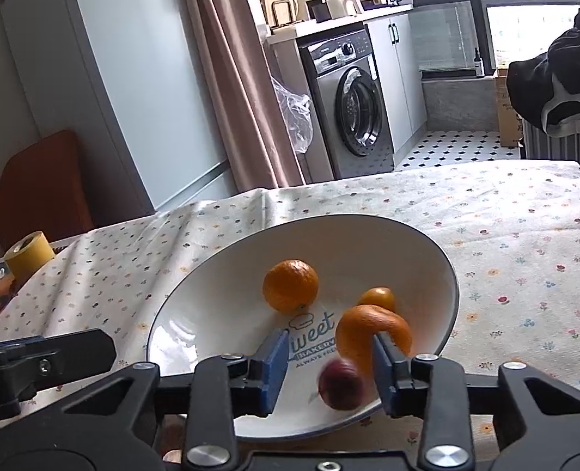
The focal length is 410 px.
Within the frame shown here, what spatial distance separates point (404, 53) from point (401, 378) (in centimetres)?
254.0

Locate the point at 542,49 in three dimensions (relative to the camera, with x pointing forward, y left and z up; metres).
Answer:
(2.015, -1.574, 1.206)

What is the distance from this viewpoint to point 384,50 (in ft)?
6.657

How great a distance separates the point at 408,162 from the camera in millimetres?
2255

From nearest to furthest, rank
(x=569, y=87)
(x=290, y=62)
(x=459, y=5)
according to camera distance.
(x=569, y=87) < (x=290, y=62) < (x=459, y=5)

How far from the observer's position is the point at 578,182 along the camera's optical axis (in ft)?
1.108

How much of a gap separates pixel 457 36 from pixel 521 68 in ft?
5.628

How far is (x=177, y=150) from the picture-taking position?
3.636 ft

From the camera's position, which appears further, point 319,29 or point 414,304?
point 319,29

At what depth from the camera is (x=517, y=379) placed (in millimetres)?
75

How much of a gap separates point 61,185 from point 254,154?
0.605 metres

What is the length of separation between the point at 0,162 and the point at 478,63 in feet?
8.570

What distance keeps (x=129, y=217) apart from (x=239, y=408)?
1134 mm

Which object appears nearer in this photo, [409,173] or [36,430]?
[36,430]

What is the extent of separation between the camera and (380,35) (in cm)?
198.7

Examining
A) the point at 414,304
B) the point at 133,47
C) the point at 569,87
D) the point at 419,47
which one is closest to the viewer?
the point at 414,304

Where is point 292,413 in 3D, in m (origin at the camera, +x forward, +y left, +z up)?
(0.212, 0.000, -0.099)

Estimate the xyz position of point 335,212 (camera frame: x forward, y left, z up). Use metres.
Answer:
(0.422, -0.047, 0.024)

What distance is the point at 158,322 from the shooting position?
27.4 centimetres

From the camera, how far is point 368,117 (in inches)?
75.27

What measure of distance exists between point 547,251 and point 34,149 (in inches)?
52.99

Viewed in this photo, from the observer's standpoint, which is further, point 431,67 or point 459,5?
point 431,67

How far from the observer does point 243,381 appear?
0.094 metres
